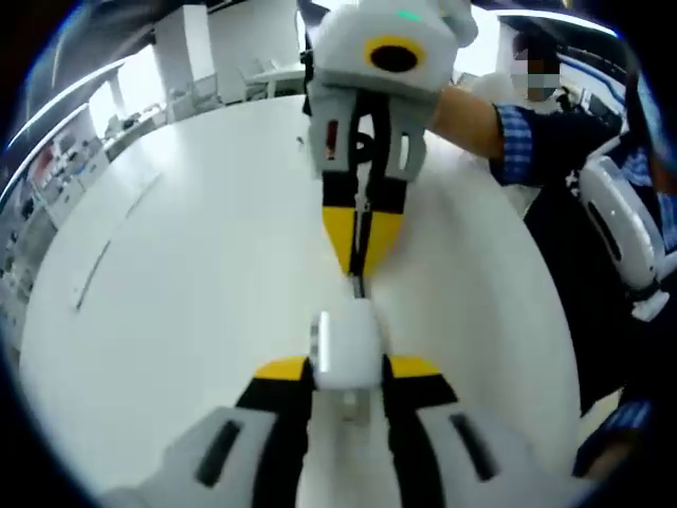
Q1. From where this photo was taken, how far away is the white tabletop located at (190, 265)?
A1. about 17.2 centimetres

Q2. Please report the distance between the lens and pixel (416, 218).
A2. about 20.6 centimetres

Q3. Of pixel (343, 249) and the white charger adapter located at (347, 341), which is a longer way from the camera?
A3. pixel (343, 249)

